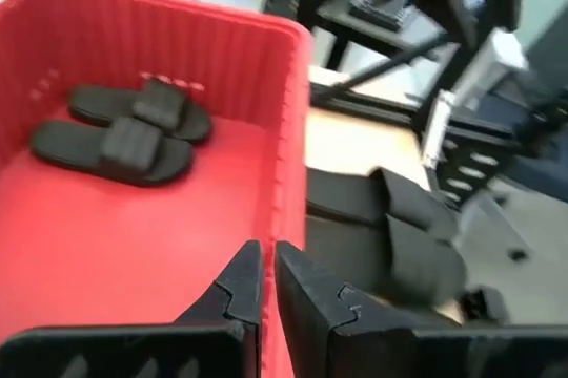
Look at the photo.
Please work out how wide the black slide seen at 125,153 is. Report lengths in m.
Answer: Around 0.093 m across.
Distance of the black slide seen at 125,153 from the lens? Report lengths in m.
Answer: Estimated at 0.502 m.
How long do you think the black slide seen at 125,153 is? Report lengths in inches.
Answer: close to 9.7 in
